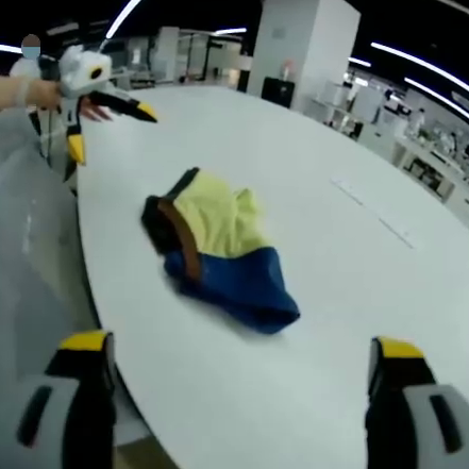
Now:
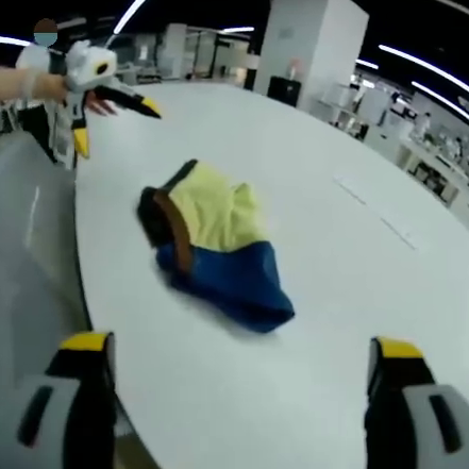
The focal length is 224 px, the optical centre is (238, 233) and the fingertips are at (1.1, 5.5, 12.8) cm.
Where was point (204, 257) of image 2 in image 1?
[212, 265]
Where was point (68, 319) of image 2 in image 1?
[73, 324]
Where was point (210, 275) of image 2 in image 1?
[218, 282]
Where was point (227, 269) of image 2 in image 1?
[234, 275]
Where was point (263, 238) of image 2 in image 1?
[267, 244]
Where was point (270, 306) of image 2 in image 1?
[276, 308]
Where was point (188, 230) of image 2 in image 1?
[195, 237]
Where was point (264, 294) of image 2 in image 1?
[270, 297]
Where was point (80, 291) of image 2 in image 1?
[88, 299]
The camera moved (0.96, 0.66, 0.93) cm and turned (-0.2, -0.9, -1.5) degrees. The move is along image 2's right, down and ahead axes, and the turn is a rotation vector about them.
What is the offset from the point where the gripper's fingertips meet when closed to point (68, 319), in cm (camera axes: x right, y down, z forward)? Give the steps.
In image 1: (73, 324)
Lens distortion: too large to triangulate
Estimated depth ≈ 18.7 cm
Right of the camera ≈ -19.4 cm
Down from the camera ≈ 9.8 cm
From the fingertips = (right, down, depth) - fingertips = (-19.4, 9.8, 18.7) - (1.1, 5.5, 12.8) = (-20.5, 4.3, 5.9) cm
Between the fingers? no
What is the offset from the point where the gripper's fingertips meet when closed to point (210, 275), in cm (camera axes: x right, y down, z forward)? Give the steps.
In image 1: (218, 282)
Lens distortion: small
Without the rotation = (218, 282) rotated by (0.2, 0.9, 1.5) degrees = (220, 281)
Disparity in x = 220 - 210 = 10 px
Pixels from centre = 220 - 238 = -18 px
Depth = (focal length · move right - pixels from centre · move ahead) / disparity = (224 · 0.96 - (-18) · 0.93) / 10 = (215.04 - (-16.74)) / 10 = 231.78 / 10 = 23.2 cm
Right of the camera = (x - centre x) · depth / focal length = (210 - 238) · 23.2 / 224 = -2.9 cm
Down from the camera = (y - centre y) · depth / focal length = (275 - 233) · 23.2 / 224 = 4.3 cm
From the fingertips = (right, down, depth) - fingertips = (-2.9, 4.3, 23.2) - (1.1, 5.5, 12.8) = (-4.0, -1.2, 10.4) cm
Between the fingers? no
